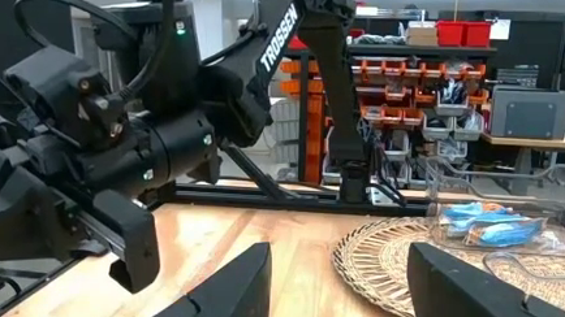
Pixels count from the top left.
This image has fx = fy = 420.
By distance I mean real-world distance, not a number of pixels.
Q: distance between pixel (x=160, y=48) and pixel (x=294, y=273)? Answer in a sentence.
A string stretched from pixel (x=160, y=48) to pixel (x=294, y=273) would measure 34.7 cm.
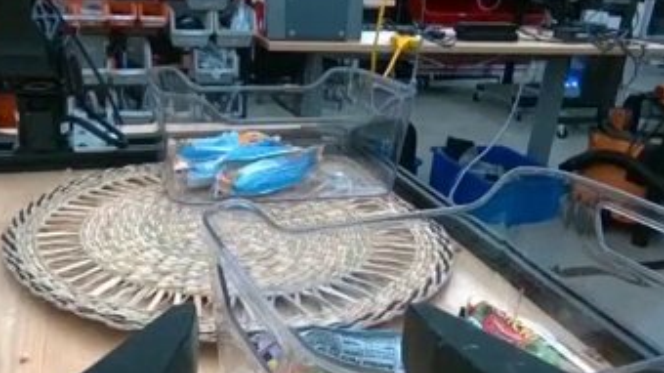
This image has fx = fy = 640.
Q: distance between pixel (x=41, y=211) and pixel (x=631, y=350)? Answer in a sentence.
A string stretched from pixel (x=41, y=211) to pixel (x=631, y=350) would measure 47.4 cm.
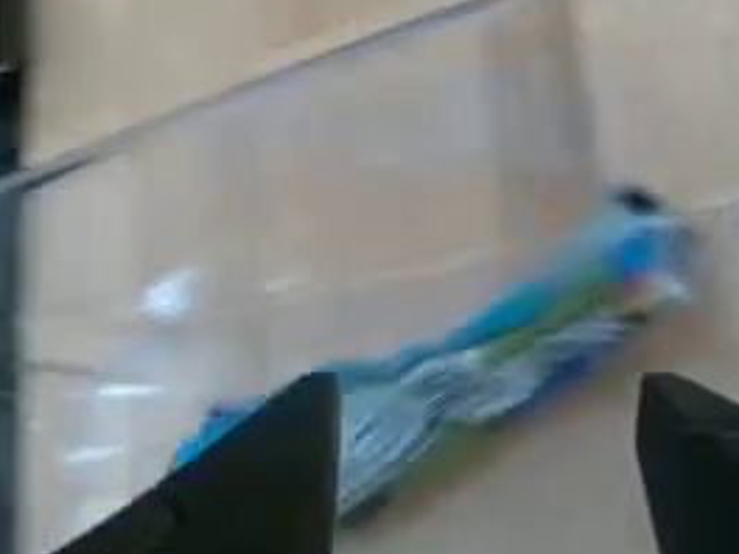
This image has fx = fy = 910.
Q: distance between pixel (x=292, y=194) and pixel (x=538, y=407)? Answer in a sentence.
A string stretched from pixel (x=292, y=194) to pixel (x=538, y=407) would measure 9.8 cm.
